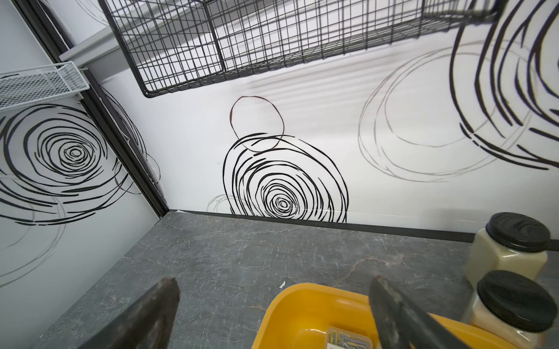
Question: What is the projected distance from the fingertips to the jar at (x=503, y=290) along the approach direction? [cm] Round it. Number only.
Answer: 5

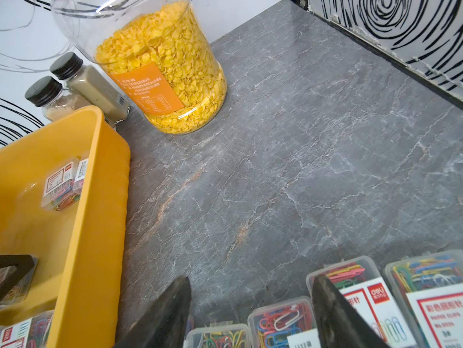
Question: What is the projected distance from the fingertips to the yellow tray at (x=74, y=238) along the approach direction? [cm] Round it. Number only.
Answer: 7

